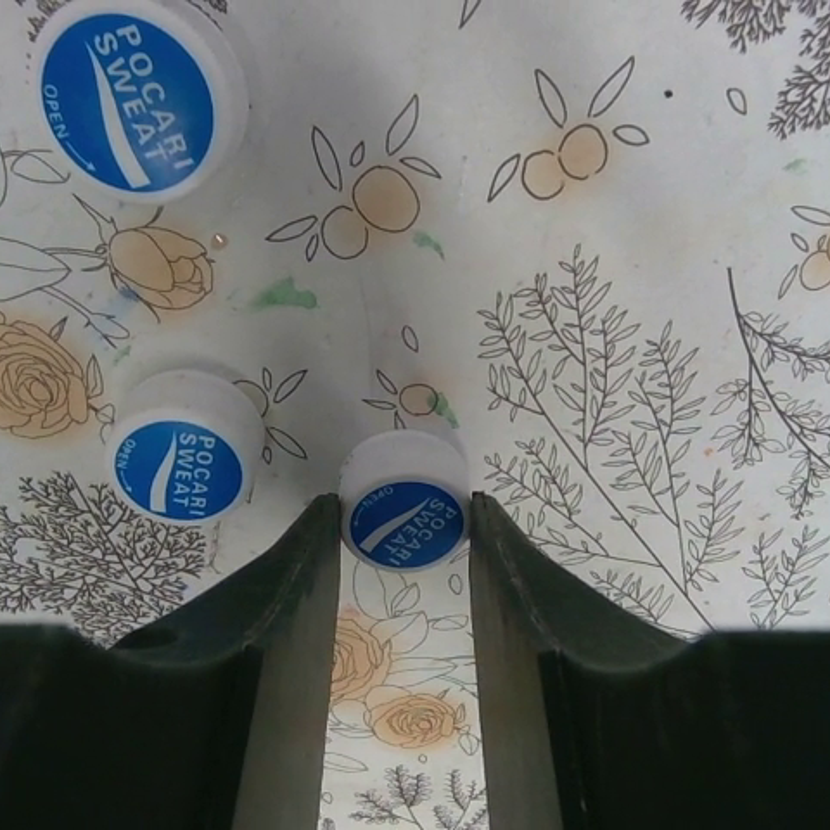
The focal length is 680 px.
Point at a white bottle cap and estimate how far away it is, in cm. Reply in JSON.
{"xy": [142, 90], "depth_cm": 9.8}
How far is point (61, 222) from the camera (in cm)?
12.1
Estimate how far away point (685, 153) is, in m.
0.124
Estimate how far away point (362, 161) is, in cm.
12.0
